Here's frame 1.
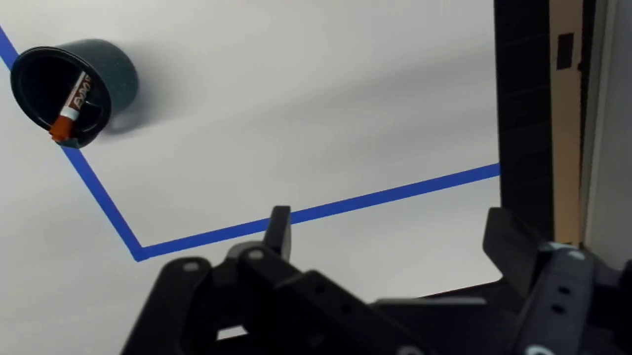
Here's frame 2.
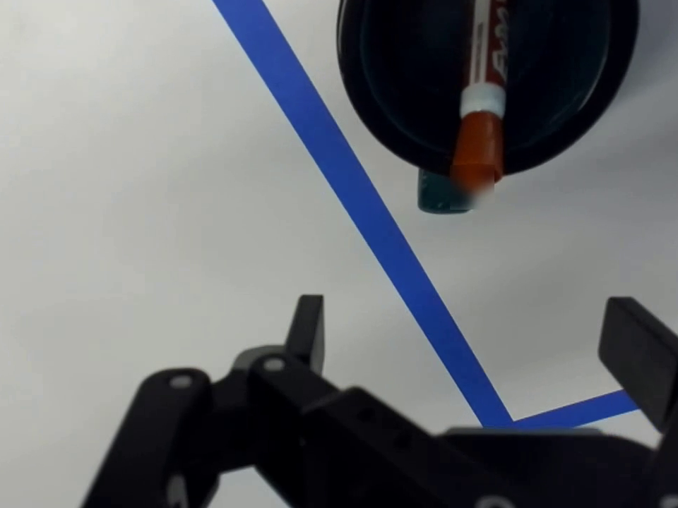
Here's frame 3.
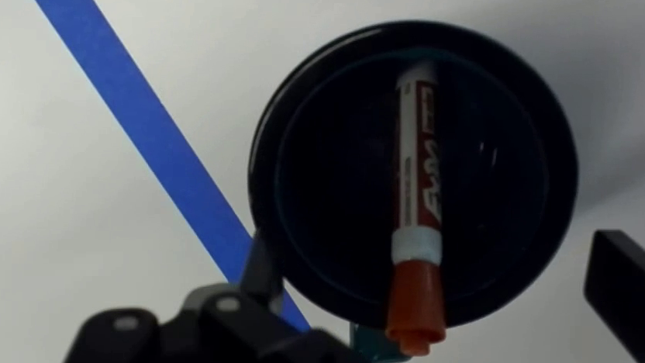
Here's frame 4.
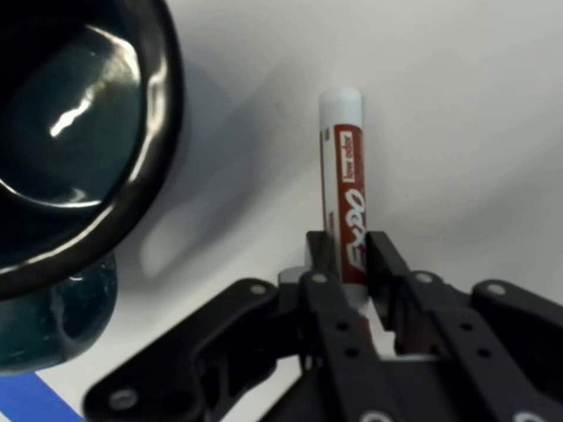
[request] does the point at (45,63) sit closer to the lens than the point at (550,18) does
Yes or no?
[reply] yes
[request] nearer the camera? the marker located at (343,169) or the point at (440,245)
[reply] the marker located at (343,169)
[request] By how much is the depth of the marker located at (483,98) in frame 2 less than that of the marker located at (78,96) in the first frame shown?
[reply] 9.1 inches
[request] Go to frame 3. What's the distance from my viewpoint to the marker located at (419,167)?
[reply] 7.9 inches
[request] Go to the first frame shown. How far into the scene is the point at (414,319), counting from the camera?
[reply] 3.5 inches
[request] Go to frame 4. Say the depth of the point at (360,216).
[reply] 6.6 inches
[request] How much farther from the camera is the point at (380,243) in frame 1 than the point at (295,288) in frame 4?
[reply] 19.8 inches
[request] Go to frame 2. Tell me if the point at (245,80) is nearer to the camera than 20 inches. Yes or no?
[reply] yes
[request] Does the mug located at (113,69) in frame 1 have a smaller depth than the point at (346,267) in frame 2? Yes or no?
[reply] no
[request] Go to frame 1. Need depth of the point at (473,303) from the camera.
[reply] 3.8 inches
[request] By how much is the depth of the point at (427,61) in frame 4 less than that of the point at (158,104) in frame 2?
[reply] 4.2 inches
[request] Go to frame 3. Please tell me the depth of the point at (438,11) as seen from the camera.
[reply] 9.7 inches
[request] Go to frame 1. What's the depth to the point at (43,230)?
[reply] 23.4 inches
